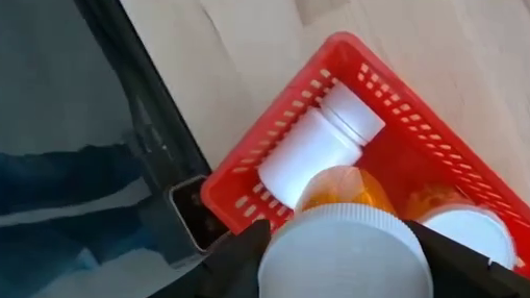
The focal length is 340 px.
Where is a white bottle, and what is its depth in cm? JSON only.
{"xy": [328, 137], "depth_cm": 17.8}
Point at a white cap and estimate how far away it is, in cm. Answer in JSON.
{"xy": [345, 276], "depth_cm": 8.0}
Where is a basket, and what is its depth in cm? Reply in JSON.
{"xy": [417, 154], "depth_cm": 21.1}
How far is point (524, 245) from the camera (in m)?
0.160
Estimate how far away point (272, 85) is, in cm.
22.1
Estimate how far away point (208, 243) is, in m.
0.202
